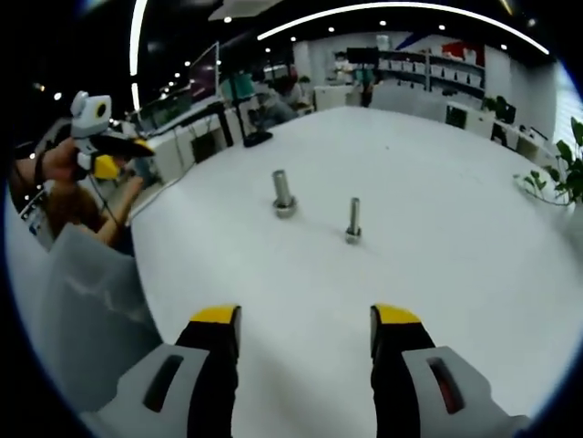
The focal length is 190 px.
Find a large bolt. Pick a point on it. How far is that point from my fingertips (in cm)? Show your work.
Where the fingertips would meet: pixel (304, 310), depth ≈ 12.5 cm
Large bolt: pixel (284, 204), depth ≈ 28.3 cm
Ahead = object depth - fingertip depth = 28.3 - 12.5 = 15.8 cm
Right of the fingertips ≈ -2.4 cm
Down from the fingertips ≈ -8.7 cm
Distance = √(ahead² + right² + down²) = √(15.8² + (-2.4)² + (-8.7)²) = 18.2 cm
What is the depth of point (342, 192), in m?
0.313
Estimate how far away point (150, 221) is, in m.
0.352
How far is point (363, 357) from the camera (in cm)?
13.0
